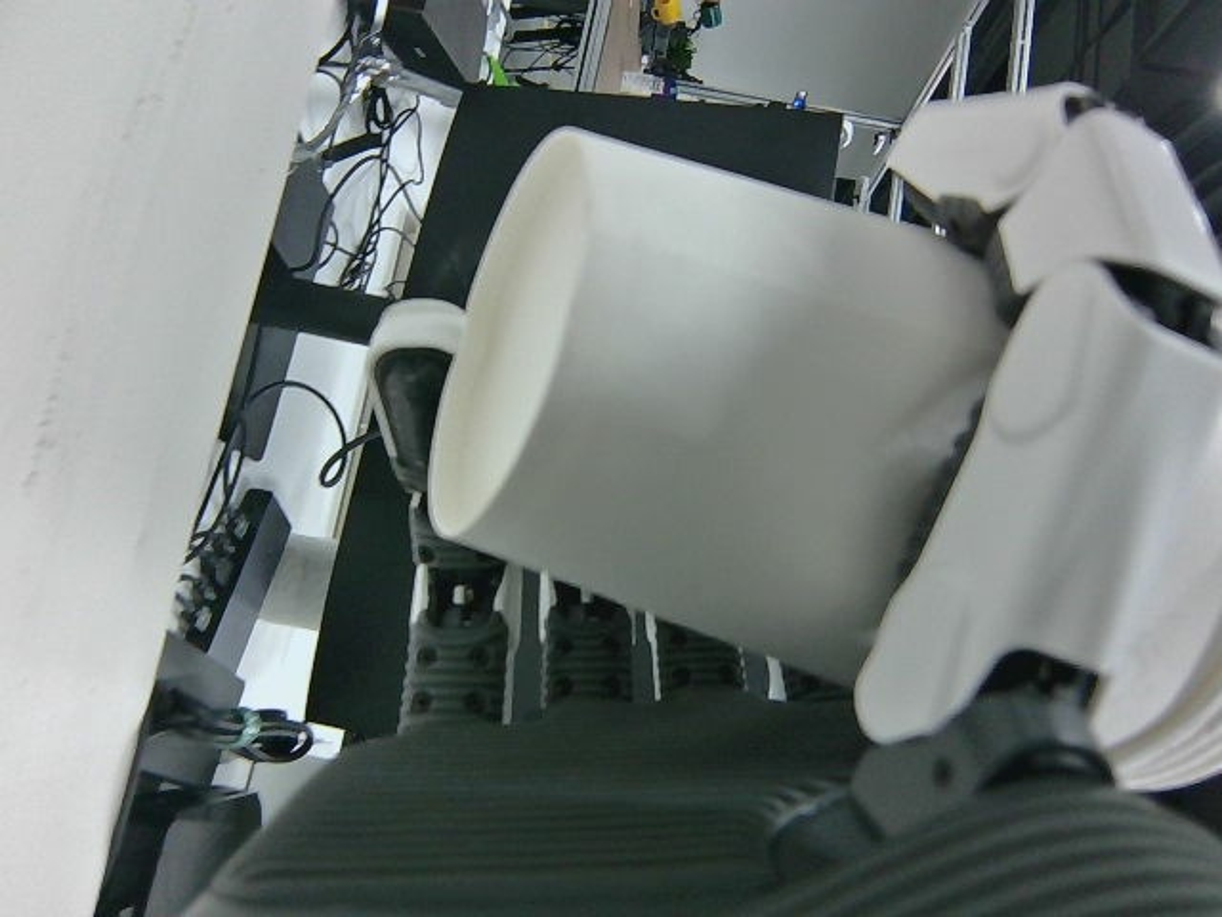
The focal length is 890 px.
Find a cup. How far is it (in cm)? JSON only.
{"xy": [718, 373], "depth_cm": 10.4}
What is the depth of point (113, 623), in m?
0.41
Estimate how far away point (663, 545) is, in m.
0.12
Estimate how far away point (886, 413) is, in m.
0.10
